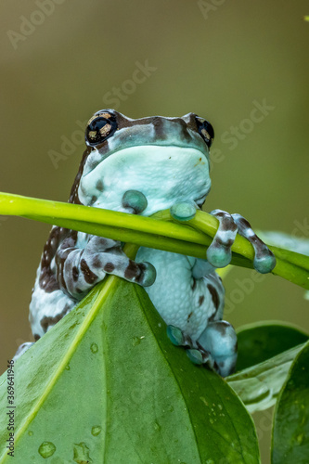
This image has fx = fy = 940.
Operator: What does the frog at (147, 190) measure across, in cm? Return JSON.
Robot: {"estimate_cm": 3.7}
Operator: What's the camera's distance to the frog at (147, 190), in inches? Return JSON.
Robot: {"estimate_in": 6.8}
